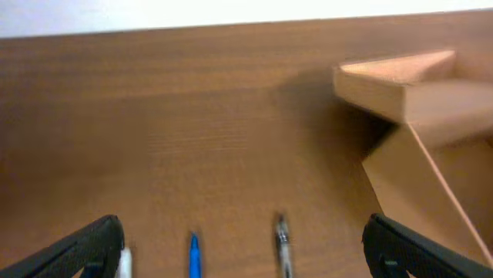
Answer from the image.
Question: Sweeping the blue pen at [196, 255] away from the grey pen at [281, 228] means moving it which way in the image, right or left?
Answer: Left.

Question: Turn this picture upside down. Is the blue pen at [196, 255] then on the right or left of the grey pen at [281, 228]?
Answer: Right.

